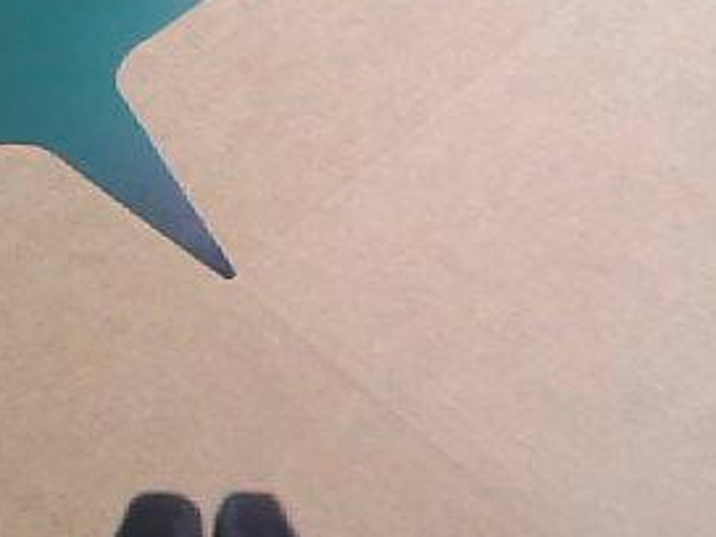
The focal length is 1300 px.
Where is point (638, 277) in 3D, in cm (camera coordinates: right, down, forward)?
(7.4, 0.2, 36.3)

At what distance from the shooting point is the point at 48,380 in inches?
13.81

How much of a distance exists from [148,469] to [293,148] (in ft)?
0.376

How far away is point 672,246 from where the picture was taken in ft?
1.210

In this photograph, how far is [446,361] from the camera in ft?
1.148

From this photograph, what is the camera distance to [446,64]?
0.417 m

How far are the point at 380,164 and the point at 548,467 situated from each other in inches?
4.21

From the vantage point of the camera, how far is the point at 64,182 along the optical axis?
1.280ft

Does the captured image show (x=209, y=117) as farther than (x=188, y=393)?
Yes

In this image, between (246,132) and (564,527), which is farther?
(246,132)

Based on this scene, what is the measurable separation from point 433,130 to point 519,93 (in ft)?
0.098

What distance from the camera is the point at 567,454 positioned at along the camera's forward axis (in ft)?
1.098

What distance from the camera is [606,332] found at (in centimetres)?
35.3

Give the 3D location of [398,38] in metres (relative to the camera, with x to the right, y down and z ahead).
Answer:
(0.013, -0.075, 0.427)

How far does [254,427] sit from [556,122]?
0.440ft

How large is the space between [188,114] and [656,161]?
0.141 m

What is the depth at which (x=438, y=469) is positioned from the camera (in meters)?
0.335

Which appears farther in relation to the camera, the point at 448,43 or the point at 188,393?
the point at 448,43

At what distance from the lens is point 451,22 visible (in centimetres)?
42.9

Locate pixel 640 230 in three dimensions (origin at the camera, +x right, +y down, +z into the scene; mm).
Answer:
(77, -11, 372)

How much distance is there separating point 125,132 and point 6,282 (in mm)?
125
